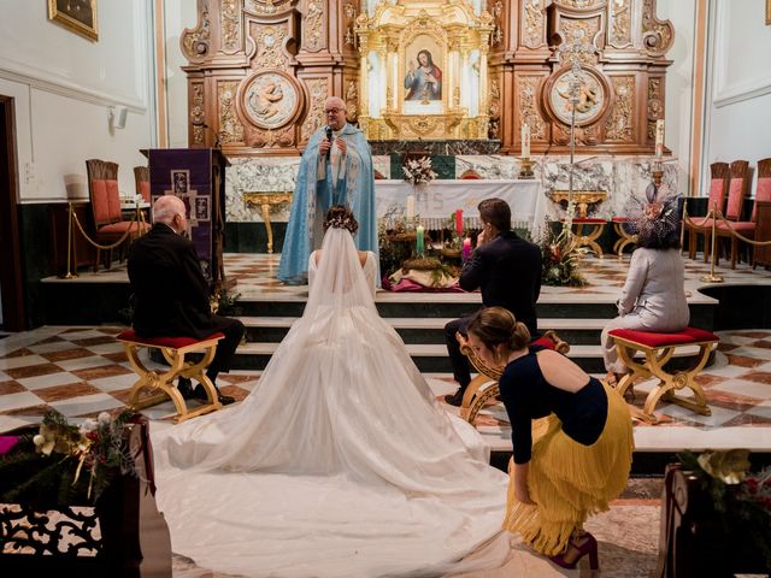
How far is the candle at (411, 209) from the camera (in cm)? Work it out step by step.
Opposite edges: (411, 195), (410, 219)
True span ≈ 27.9 cm
Span in the image = √((411 − 410)² + (219 − 195)²) = 24 px
Focal length ≈ 780 px
Distance from the camera = focal length × true span ÷ span in the image = 780 × 27.9 ÷ 24 = 906.8 cm
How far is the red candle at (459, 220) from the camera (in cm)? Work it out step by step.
Opposite edges: (458, 209), (459, 235)
True span ≈ 30.3 cm
Span in the image = √((459 − 458)² + (235 − 209)²) = 26 px
Distance from the camera = focal length × true span ÷ span in the image = 780 × 30.3 ÷ 26 = 909.0 cm
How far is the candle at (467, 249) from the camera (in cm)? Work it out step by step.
Opposite edges: (467, 237), (467, 260)
True span ≈ 24.1 cm
Span in the image = 260 − 237 = 23 px
Distance from the camera = focal length × true span ÷ span in the image = 780 × 24.1 ÷ 23 = 817.3 cm
